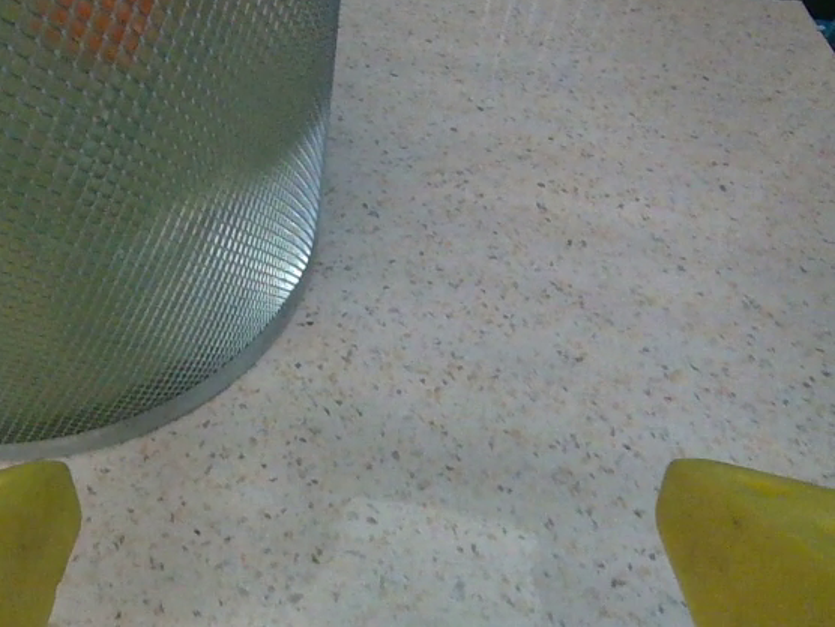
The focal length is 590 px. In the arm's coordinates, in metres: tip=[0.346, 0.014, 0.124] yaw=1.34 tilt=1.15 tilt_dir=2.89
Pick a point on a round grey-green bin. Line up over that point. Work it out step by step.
Round grey-green bin: pixel (102, 78)
Spot straight below the gripper: (342, 619)
Offset right in the picture ≈ -0.054 m
Offset up in the picture ≈ 0.072 m
Picture right, in the arm's axes = (cos(yaw), sin(yaw)) = (cos(1.34), sin(1.34)) = (0.229, 0.973)
Picture up, in the arm's axes = (-sin(yaw), cos(yaw)) = (-0.973, 0.229)
Move = offset right × picture right + offset up × picture up = -0.054 × (0.229, 0.973) + 0.072 × (-0.973, 0.229) = (-0.082, -0.036) m
New position = tip + move = (0.346, 0.014) + (-0.082, -0.036) = (0.264, -0.022) m
Distance to move = √((-0.082)² + (-0.036)²) = 0.090 m
Lined up already (within 0.02 m)? 0.090 ≥ 0.02, so no
